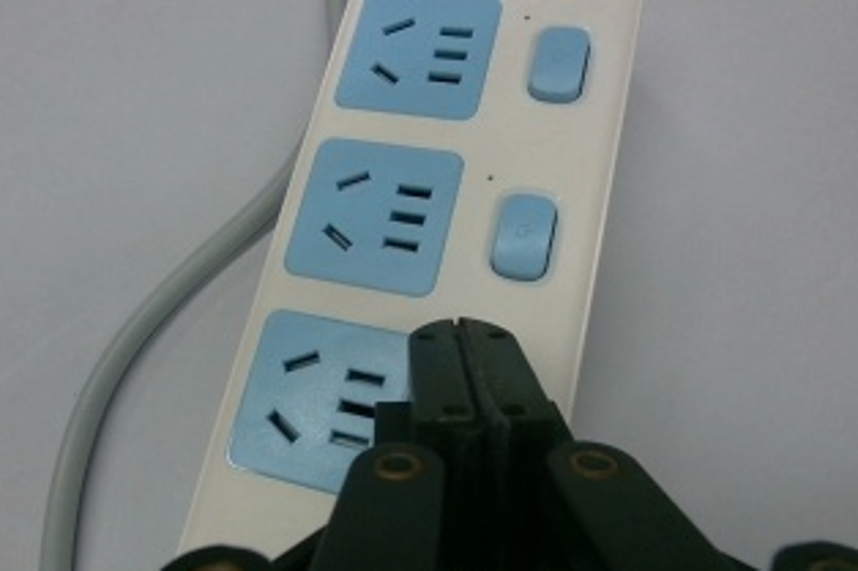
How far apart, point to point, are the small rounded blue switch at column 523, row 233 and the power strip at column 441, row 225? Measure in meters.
0.017 meters

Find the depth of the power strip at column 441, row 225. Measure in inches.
5.0 inches

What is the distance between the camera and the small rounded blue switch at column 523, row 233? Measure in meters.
0.121 meters

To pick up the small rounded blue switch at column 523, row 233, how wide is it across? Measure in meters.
0.011 meters

